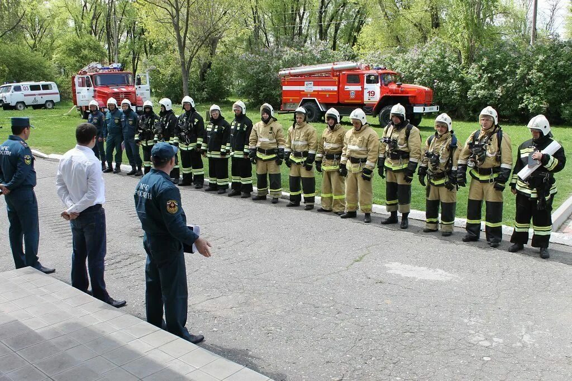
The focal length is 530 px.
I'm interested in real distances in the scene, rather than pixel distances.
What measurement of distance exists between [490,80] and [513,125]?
2818mm

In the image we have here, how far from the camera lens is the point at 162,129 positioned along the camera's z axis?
12805mm

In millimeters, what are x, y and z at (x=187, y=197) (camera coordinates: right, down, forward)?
(-2109, 149, 11289)

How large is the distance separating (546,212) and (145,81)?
2986cm

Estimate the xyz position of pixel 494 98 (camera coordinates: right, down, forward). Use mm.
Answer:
(10222, -4530, 25859)

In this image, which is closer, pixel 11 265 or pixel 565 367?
pixel 565 367

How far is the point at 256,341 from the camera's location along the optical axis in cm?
493

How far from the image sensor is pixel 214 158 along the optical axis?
38.4 ft

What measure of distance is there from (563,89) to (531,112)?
1.64 metres

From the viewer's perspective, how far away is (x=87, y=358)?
423 centimetres

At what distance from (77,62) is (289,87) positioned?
3019 centimetres

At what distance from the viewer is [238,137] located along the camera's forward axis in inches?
444

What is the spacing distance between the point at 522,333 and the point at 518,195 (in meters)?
2.93

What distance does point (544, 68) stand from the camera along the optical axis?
24312 mm

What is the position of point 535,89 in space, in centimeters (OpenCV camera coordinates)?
(1166, -470, 2461)

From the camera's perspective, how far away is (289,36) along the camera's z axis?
43281mm

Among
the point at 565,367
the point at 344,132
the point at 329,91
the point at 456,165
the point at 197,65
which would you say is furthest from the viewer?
the point at 197,65

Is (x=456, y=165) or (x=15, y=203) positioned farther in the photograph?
(x=456, y=165)

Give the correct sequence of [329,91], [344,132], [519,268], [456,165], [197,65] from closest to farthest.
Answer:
[519,268] → [456,165] → [344,132] → [329,91] → [197,65]

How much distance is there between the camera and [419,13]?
37.8m

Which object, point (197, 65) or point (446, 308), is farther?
point (197, 65)

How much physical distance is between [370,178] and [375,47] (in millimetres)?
32509

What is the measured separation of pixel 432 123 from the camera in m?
24.8
